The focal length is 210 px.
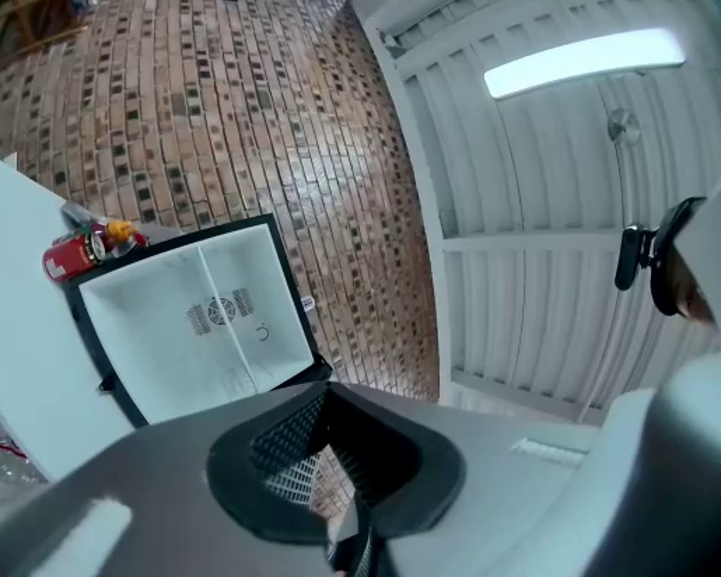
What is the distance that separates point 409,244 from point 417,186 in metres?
0.471

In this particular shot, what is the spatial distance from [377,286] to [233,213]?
2.784 feet

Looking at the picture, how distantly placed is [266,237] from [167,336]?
1.340 ft

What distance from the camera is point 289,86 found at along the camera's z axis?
736mm

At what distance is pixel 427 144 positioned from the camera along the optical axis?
5.573 feet

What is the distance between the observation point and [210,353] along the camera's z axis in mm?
521

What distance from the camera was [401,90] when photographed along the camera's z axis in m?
1.355

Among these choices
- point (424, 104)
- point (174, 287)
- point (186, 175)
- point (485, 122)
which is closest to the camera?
point (174, 287)

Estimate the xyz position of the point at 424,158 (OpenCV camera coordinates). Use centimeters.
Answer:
(56.3, -106.0, 156.9)

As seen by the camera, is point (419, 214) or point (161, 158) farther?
point (419, 214)

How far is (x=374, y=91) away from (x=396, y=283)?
135.0cm

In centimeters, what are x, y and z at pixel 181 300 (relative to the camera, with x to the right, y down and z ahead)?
(-49.2, 4.0, 45.9)

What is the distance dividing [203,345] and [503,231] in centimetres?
211.6

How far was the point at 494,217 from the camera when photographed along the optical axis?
1639 mm

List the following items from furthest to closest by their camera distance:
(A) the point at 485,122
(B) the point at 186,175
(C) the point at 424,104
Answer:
(C) the point at 424,104 > (A) the point at 485,122 > (B) the point at 186,175

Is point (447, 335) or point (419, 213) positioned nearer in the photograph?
point (419, 213)

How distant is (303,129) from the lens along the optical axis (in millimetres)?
822

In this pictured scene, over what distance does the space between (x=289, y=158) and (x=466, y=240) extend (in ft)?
4.778

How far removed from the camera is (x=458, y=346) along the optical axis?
2361 mm

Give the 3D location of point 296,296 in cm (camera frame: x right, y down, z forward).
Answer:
(-15.6, 2.0, 49.7)

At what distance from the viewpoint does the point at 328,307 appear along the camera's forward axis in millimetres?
1006

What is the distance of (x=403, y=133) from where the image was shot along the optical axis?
53.65 inches

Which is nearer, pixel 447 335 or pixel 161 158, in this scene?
pixel 161 158
